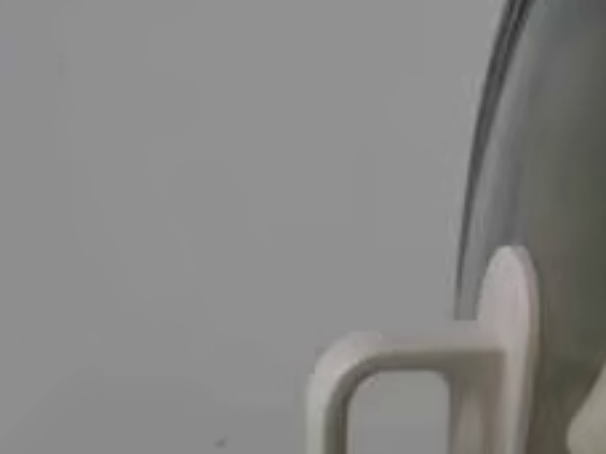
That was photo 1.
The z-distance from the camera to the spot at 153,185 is 52.0cm.
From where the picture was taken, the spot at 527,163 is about 31.0cm away.
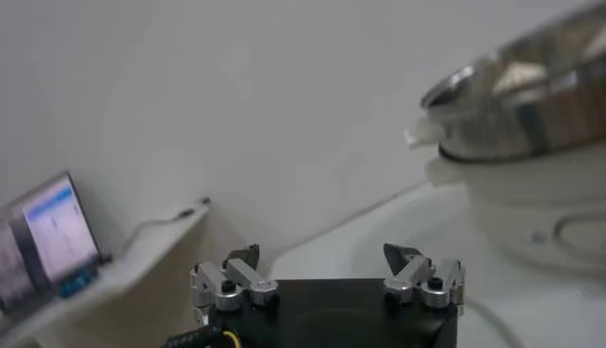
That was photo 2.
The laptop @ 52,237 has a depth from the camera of 80.2cm.
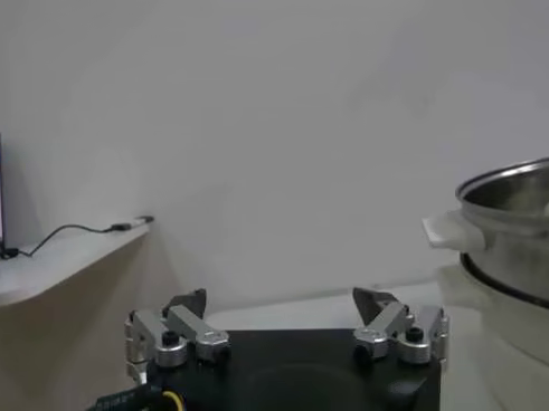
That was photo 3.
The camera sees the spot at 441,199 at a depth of 68.3cm.
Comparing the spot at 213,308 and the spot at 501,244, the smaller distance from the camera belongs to the spot at 501,244.
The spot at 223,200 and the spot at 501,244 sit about 51.5cm from each other.
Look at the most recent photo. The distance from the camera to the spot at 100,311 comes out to 82.0cm.
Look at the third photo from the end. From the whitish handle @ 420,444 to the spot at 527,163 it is 27.5cm.
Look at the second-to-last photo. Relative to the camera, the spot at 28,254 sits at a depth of 81.5cm.
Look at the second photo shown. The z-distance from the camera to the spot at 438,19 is 65.7cm.
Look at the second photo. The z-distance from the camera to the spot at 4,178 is 84.3cm.
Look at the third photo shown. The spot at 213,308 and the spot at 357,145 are 44.7cm apart.
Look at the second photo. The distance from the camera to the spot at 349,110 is 72.4cm.
